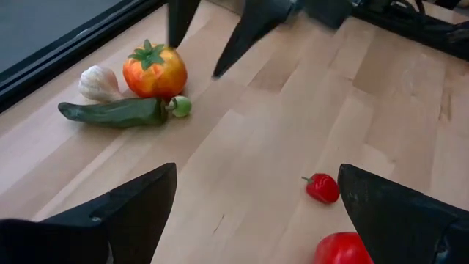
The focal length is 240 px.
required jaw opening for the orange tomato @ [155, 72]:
75 millimeters
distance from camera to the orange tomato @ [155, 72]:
292 millimeters
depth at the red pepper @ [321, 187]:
269 millimeters
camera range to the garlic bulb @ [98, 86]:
301 millimeters
